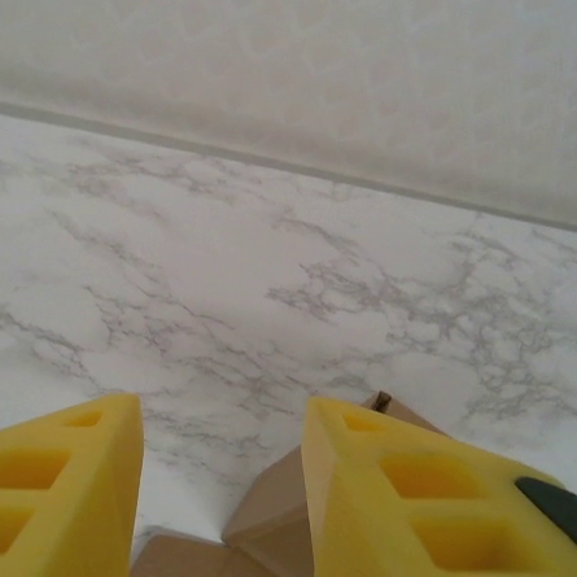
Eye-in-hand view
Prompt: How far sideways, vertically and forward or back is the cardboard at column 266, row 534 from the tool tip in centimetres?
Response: right: 2.2 cm, down: 18.9 cm and forward: 9.7 cm

